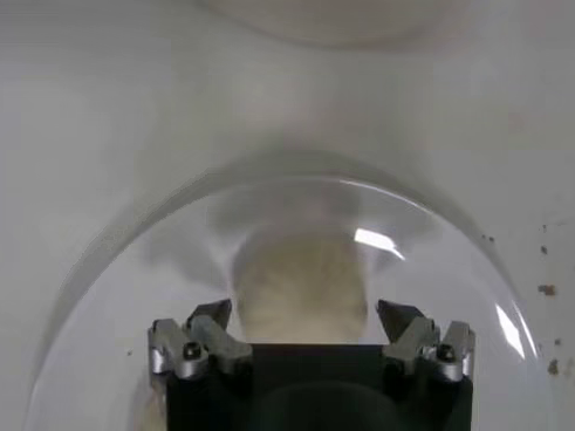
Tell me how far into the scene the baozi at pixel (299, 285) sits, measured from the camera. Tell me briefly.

From the viewpoint of this photo, the baozi at pixel (299, 285) is 9.6 inches away.

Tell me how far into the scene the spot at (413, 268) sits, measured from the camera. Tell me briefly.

From the viewpoint of this photo, the spot at (413, 268) is 9.9 inches away.

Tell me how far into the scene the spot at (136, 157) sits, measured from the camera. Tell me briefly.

From the viewpoint of this photo, the spot at (136, 157) is 9.6 inches away.

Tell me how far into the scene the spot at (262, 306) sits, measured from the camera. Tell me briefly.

From the viewpoint of this photo, the spot at (262, 306) is 9.5 inches away.

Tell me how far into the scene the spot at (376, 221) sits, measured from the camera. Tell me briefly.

From the viewpoint of this photo, the spot at (376, 221) is 9.5 inches away.

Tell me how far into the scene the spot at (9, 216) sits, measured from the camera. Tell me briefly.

From the viewpoint of this photo, the spot at (9, 216) is 9.1 inches away.

